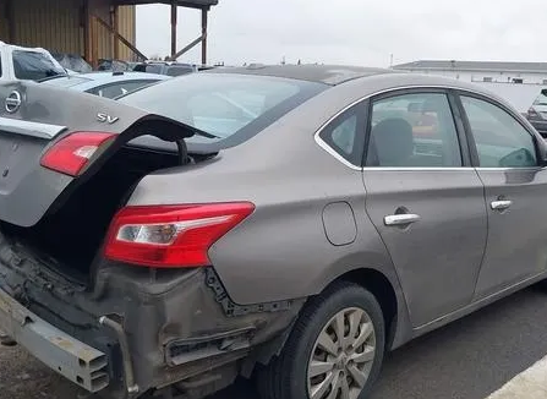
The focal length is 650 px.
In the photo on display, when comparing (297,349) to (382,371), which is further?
(382,371)

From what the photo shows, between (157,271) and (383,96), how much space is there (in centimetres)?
155

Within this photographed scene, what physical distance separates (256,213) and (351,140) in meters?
0.78

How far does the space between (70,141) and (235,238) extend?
69 centimetres

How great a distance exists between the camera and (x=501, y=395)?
2.10m

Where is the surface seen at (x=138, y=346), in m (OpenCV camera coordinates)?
(-0.48, 0.52, 2.32)

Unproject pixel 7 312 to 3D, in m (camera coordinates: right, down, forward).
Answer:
(-1.11, 0.47, 2.75)

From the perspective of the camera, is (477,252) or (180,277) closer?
(180,277)

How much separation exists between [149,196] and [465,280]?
1985 millimetres

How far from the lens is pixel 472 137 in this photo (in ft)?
12.4

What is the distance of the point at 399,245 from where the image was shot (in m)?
3.05

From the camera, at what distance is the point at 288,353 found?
270 centimetres

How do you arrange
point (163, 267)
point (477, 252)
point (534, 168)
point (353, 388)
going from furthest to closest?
point (534, 168) → point (477, 252) → point (353, 388) → point (163, 267)

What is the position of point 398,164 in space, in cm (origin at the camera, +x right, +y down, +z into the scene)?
(62, -17, 323)

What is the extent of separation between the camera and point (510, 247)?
13.0 ft

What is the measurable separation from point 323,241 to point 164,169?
27.8 inches

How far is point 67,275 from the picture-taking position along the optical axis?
107 inches

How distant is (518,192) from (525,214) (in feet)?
0.57

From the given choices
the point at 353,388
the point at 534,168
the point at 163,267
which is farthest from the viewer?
the point at 534,168

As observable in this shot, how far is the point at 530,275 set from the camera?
14.1 ft

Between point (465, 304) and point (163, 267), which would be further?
point (465, 304)

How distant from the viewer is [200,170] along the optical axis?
2.51 metres

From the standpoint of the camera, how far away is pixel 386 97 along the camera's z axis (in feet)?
10.8
